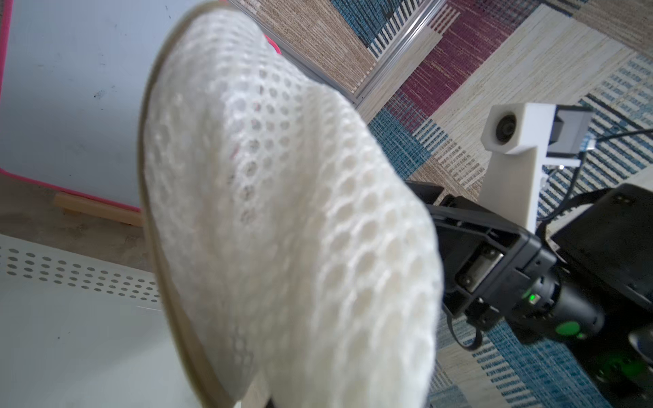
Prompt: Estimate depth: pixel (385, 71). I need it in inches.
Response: 28 in

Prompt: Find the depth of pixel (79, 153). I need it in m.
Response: 0.31 m

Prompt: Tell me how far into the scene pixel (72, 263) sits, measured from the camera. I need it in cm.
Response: 28 cm

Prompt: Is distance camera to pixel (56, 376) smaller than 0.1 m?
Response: nope

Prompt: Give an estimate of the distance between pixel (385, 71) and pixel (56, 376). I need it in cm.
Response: 89 cm

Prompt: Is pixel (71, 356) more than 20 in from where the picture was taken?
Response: nope

